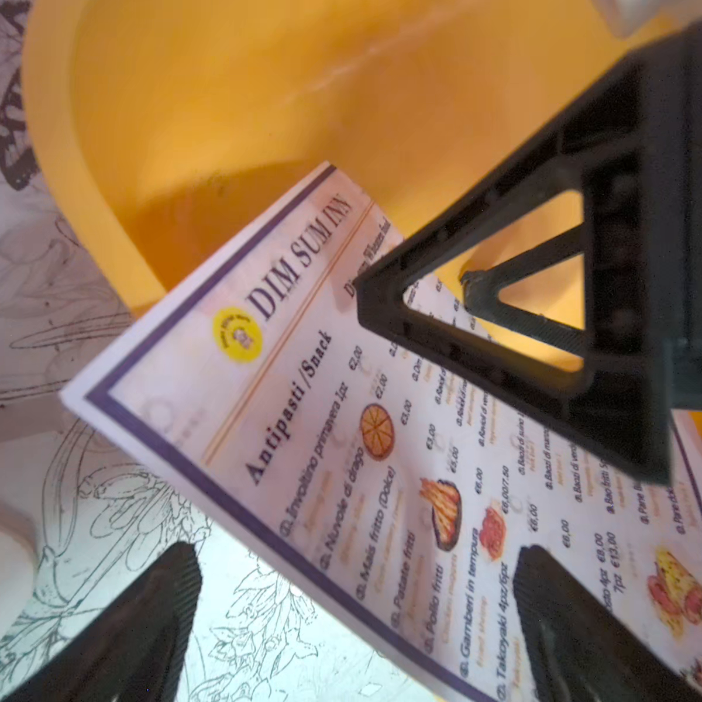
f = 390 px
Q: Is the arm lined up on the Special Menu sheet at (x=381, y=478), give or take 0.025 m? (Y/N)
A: Y.
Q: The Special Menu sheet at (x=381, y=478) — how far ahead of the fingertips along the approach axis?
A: 1.6 cm in the pointing direction.
